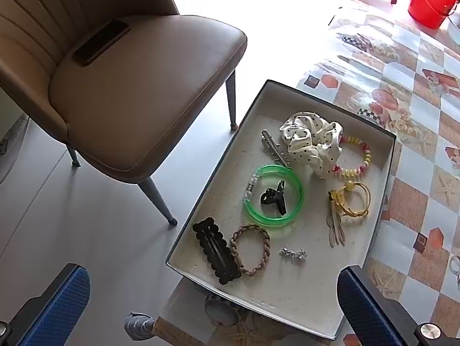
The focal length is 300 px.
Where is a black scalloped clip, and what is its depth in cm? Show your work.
Location: (209, 237)
Edge pixels: (202, 220), (231, 280)
Size in pixels = √((231 − 202)² + (280 − 220)²) = 67 px
True size ≈ 8.0 cm
Depth = focal length × true size ÷ size in pixels = 300 × 8.0 ÷ 67 = 35.8 cm
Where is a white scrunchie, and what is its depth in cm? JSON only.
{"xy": [317, 148], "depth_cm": 35.6}
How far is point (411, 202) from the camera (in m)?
0.364
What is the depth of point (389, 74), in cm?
45.8
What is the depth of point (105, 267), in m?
0.912
